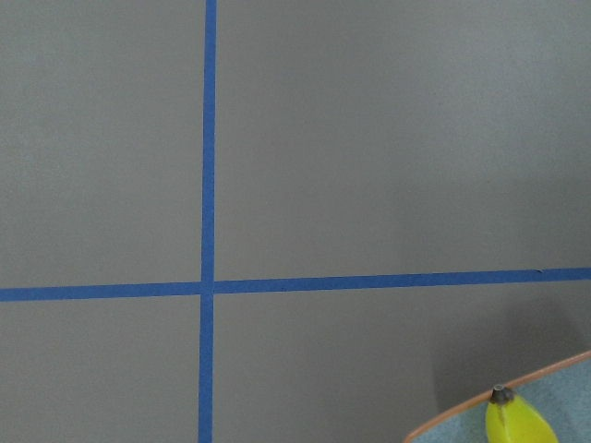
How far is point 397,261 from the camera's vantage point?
0.35 meters

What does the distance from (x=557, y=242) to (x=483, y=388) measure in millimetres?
136

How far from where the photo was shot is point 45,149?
362 millimetres

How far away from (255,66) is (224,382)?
270mm

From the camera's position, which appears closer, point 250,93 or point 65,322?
point 65,322

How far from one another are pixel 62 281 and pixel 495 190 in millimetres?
363

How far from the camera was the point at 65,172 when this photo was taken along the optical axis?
358mm

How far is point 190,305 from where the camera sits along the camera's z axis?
0.33m

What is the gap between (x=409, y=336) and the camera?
1.095 feet

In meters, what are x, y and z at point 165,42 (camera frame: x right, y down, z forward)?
(-0.119, -0.165, 0.392)

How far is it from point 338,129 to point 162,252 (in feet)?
0.60

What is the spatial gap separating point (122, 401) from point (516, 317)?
30.9 cm

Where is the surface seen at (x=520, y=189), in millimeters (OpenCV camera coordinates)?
(193, -29, 367)

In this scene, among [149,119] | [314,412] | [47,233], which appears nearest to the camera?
[314,412]

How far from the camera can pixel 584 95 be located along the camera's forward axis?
392mm

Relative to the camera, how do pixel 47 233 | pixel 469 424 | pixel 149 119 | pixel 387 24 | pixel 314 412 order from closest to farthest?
pixel 469 424
pixel 314 412
pixel 47 233
pixel 149 119
pixel 387 24

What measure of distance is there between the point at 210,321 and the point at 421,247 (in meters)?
0.18

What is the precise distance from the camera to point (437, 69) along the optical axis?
394 mm

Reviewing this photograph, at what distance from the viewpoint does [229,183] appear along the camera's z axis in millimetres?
360

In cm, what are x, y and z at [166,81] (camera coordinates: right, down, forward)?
(-11.5, -12.6, 38.2)

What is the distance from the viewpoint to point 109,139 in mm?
366

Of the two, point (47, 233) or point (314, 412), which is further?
point (47, 233)

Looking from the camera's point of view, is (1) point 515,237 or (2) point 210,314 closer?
(2) point 210,314
